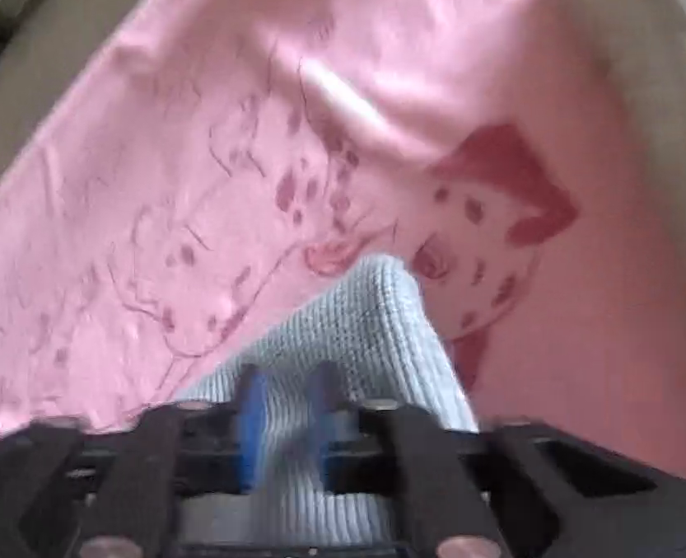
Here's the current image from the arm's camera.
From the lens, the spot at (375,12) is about 27 cm away.
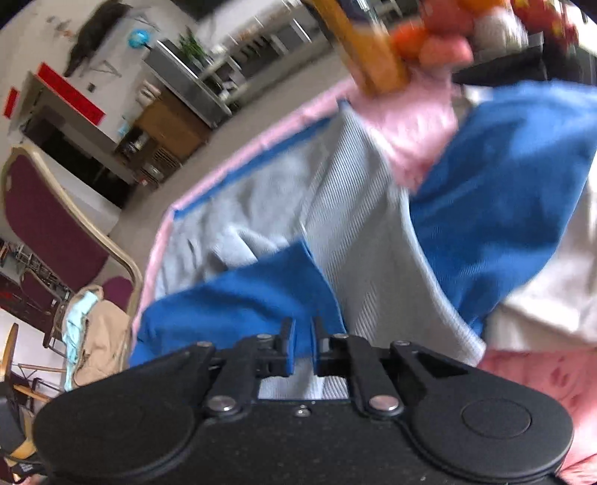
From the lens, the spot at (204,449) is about 4 cm away.
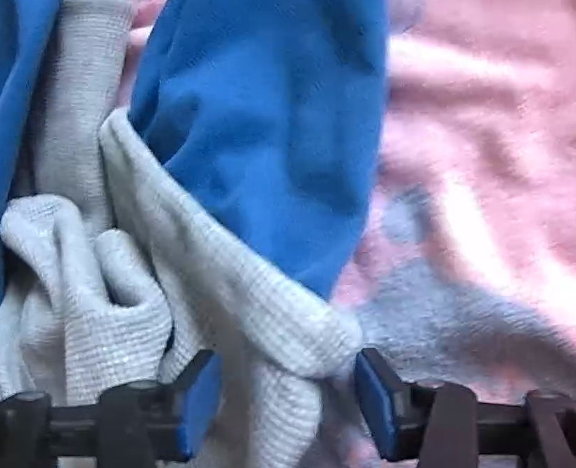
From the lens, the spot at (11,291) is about 26 cm away.
